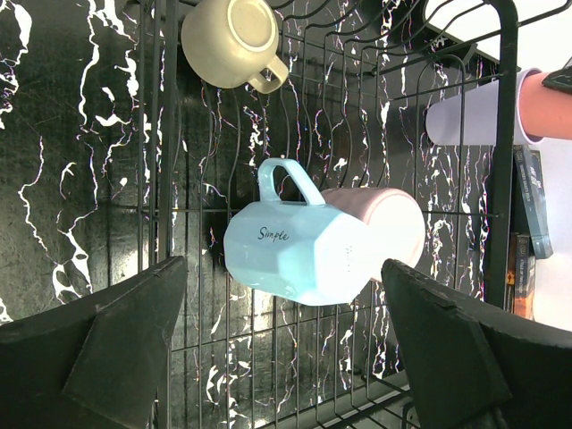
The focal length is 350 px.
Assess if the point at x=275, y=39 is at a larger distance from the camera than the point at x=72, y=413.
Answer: Yes
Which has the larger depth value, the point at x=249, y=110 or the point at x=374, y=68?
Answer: The point at x=374, y=68
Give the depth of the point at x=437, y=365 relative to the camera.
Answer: Roughly 9.3 cm
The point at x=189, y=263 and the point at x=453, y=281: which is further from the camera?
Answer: The point at x=453, y=281
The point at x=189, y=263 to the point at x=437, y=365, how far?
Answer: Roughly 25.3 cm
